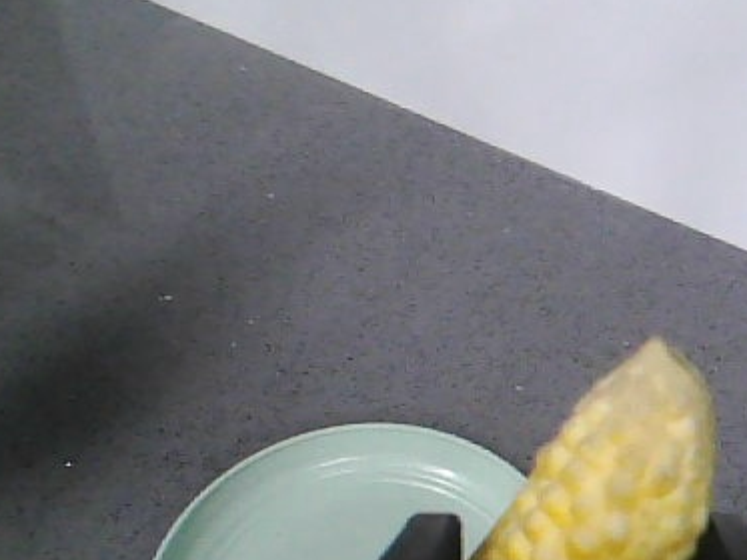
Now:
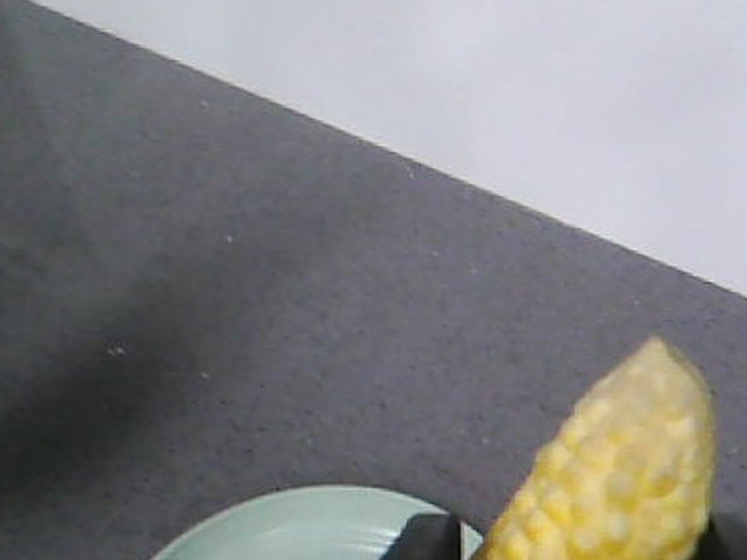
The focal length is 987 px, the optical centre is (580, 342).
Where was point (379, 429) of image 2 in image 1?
[417, 375]
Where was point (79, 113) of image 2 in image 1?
[123, 76]
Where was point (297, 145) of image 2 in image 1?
[333, 110]
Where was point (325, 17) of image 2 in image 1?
out of view
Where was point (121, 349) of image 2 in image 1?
[170, 296]
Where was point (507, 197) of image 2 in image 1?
[536, 162]
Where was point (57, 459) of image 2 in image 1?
[113, 395]
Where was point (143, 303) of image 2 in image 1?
[190, 254]
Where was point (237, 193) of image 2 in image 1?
[276, 154]
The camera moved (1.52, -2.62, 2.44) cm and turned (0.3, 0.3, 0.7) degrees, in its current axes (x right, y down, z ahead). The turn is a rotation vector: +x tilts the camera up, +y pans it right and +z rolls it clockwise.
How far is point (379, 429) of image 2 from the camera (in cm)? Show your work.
Same point in image 1: (417, 375)
Lens distortion: small
With the camera's turn undone = (417, 375) rotated by (-0.3, -0.3, -0.7) degrees = (412, 382)
Disparity in y = 382 − 429 = -47 px
Pixels from centre = 382 − 342 = 40 px
Depth = (focal length × move down − pixels from centre × move ahead) / disparity = (987 × (-2.62) − 40 × 2.44) / (-47) = (-2585.94 − 97.6) / (-47) = -2683.54 / (-47) = 57.1 cm
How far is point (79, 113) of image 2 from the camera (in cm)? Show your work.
Same point in image 1: (123, 76)
Lens distortion: small
With the camera's turn undone = (123, 76) rotated by (-0.3, -0.3, -0.7) degrees = (114, 87)
Disparity in x = 114 − 79 = 35 px
Pixels from centre = 114 − 580 = -466 px
Depth = (focal length × move right − pixels from centre × move ahead) / disparity = (987 × 1.52 − (-466) × 2.44) / 35 = (1500.24 − (-1137.04)) / 35 = 2637.28 / 35 = 75.4 cm
